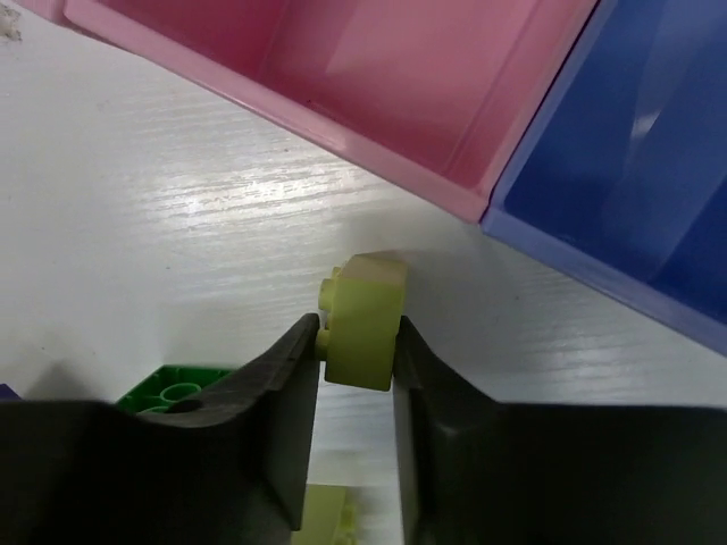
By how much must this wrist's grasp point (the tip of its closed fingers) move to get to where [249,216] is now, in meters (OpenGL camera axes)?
(-0.036, 0.037, -0.002)

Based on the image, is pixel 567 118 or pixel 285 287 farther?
pixel 285 287

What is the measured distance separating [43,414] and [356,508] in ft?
0.533

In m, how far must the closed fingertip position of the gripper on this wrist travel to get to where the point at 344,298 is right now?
0.029

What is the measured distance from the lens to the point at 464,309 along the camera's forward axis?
0.496 feet

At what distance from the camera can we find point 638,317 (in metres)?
0.146

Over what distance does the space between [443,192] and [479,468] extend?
0.044 m

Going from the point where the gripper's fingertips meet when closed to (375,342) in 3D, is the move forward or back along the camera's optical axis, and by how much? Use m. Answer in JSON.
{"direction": "back", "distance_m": 0.025}

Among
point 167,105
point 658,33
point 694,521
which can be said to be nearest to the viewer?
point 694,521

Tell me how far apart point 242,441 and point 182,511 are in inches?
0.47

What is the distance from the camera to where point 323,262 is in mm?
152

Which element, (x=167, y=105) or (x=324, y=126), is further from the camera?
(x=167, y=105)

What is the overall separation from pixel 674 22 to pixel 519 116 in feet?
0.304

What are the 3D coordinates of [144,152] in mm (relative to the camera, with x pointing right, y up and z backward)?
(-77, 39, -149)

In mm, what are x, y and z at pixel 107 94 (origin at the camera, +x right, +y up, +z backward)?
(-88, 58, -146)

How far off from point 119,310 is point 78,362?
2.9 centimetres

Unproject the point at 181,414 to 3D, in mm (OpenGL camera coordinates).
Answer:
(-30, -23, -68)

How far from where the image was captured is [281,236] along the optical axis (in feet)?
0.497

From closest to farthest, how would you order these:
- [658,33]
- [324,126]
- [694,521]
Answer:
[694,521] → [324,126] → [658,33]

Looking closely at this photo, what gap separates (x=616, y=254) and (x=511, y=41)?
0.072m

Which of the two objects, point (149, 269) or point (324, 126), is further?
point (149, 269)

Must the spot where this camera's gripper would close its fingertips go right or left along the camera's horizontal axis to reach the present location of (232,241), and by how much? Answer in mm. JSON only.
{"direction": "left", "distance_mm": 43}

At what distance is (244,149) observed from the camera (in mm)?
146

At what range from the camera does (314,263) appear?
15.3 centimetres

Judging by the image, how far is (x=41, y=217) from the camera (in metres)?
0.158

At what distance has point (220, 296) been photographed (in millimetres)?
158

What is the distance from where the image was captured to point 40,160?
6.04 inches
